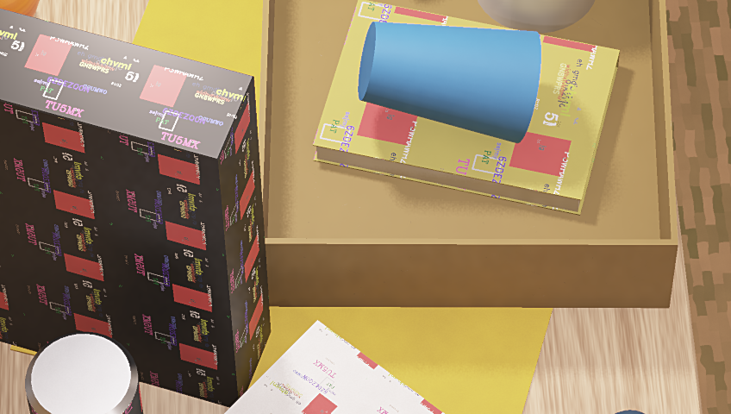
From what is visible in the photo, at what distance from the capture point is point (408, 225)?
2049 mm

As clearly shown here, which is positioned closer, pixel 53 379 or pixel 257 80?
pixel 53 379

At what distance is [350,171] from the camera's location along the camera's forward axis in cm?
207.3

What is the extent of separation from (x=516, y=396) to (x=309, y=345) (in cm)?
13.4

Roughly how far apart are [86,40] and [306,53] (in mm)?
355

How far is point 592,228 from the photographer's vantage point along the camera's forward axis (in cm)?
204.7

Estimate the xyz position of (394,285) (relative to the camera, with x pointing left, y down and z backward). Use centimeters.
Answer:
(-1.8, 4.9, -199.8)

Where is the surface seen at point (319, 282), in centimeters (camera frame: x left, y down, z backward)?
(2.9, 4.7, -199.5)

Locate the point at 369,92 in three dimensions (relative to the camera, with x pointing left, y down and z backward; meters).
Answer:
(-0.002, -0.072, -2.009)

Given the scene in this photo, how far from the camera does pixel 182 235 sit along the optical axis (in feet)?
5.983

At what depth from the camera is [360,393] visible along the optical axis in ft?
6.380

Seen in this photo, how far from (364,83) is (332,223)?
0.096 meters

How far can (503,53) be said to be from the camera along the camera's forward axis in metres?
2.009

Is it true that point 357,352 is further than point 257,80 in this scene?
No

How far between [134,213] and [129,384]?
10.4 cm

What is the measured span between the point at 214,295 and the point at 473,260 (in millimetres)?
187

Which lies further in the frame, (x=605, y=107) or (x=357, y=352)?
(x=605, y=107)

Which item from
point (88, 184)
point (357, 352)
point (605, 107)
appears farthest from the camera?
point (605, 107)

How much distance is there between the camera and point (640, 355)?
6.564ft

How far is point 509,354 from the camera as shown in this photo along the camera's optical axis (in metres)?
2.000

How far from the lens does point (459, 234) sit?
2.045 m

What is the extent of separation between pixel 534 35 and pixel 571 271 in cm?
15.7

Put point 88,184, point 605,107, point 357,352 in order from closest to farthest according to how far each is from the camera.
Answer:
1. point 88,184
2. point 357,352
3. point 605,107
